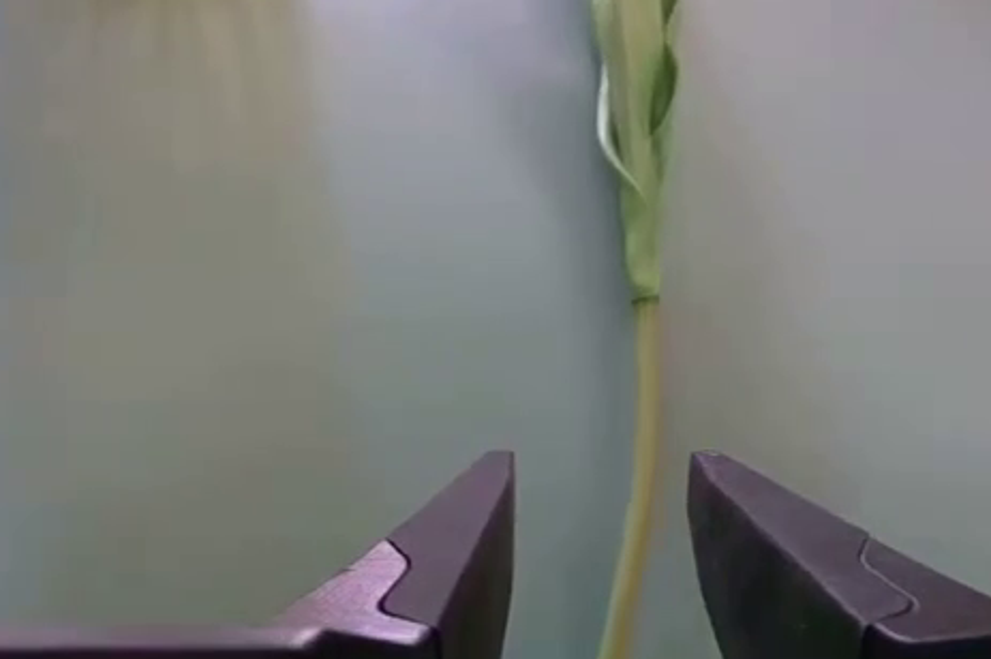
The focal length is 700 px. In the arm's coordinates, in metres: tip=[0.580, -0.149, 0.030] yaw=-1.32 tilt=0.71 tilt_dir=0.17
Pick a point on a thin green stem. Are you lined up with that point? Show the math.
Thin green stem: pixel (647, 418)
Spot straight below the gripper: (598, 509)
Offset right in the image ≈ 0.011 m
Offset up in the image ≈ 0.018 m
Image right, in the arm's axes = (cos(yaw), sin(yaw)) = (cos(-1.32), sin(-1.32)) = (0.248, -0.969)
Image up, in the arm's axes = (-sin(yaw), cos(yaw)) = (0.969, 0.248)
Move = offset right × image right + offset up × image up = 0.011 × (0.248, -0.969) + 0.018 × (0.969, 0.248) = (0.020, -0.006) m
Goal = tip + move = (0.580, -0.149) + (0.020, -0.006) = (0.600, -0.155) m
Length of the move = √(0.020² + (-0.006)²) = 0.021 m
Lined up (within 0.02 m)? 0.021 ≥ 0.02, so no
